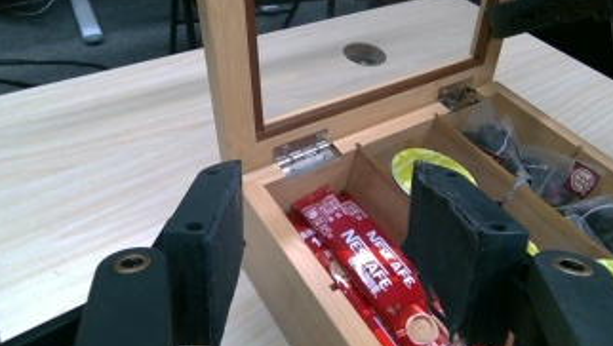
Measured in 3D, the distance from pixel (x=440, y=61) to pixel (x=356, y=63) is 77 millimetres.
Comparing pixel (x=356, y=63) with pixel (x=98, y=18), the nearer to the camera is pixel (x=356, y=63).
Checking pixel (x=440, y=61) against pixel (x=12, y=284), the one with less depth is pixel (x=12, y=284).
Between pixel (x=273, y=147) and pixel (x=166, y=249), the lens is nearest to pixel (x=166, y=249).
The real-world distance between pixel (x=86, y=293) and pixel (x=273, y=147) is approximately 144 millimetres.
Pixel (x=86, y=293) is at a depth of 244 millimetres.
